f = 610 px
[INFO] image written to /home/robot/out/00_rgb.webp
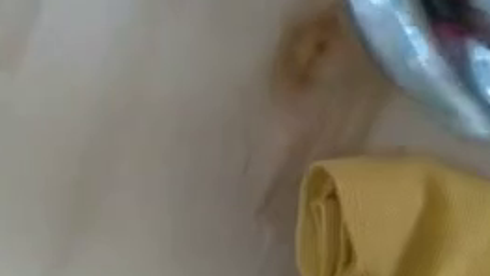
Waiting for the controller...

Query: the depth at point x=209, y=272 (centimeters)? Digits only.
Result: 11.6
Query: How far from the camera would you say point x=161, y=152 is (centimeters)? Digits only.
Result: 11.0
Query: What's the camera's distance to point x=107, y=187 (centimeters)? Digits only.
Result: 11.2
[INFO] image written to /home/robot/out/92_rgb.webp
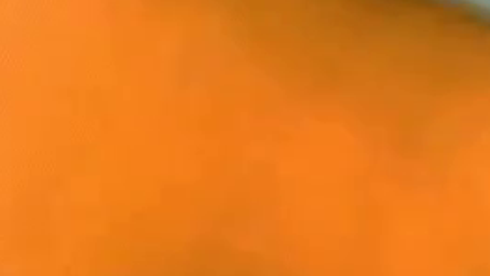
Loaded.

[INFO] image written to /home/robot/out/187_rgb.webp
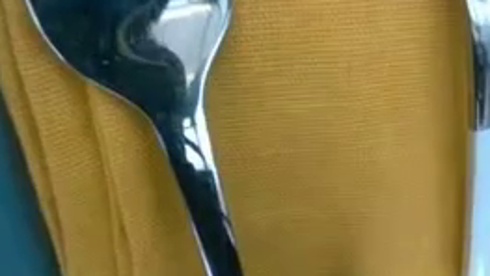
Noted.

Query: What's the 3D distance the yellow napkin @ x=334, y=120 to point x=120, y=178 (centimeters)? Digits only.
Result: 3.4
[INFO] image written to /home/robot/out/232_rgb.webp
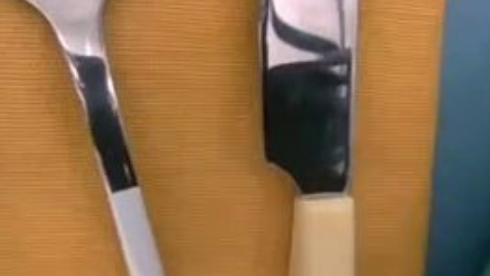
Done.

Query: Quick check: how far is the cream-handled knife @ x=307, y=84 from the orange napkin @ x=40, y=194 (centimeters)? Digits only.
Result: 4.9
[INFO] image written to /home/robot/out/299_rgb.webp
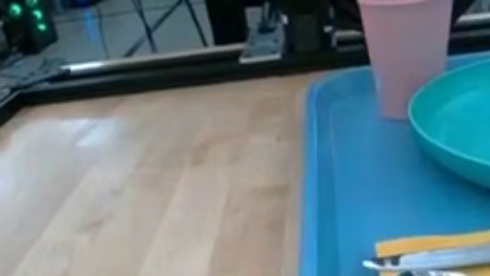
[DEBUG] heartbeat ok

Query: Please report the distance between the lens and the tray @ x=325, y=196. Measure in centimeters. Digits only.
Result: 41.3
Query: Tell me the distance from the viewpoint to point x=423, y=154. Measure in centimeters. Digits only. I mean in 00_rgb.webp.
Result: 11.0
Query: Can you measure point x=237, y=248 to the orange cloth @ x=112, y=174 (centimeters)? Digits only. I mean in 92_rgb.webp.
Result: 2.8
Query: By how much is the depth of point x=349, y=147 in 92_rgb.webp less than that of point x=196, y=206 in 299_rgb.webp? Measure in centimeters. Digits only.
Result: 33.8
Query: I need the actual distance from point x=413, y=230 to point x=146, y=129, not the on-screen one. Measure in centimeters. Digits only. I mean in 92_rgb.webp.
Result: 6.2
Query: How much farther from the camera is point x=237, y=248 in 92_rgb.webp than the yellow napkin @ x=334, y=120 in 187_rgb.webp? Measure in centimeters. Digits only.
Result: 2.2
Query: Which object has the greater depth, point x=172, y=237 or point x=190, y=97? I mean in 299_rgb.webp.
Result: point x=190, y=97
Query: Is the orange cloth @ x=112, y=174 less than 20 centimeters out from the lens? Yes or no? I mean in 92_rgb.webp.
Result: yes
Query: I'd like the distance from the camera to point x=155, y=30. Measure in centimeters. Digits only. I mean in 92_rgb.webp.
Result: 11.8
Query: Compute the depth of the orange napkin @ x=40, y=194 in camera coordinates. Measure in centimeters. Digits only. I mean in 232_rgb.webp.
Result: 10.3
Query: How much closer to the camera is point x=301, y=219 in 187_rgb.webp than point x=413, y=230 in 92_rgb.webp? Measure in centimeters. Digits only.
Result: 3.1
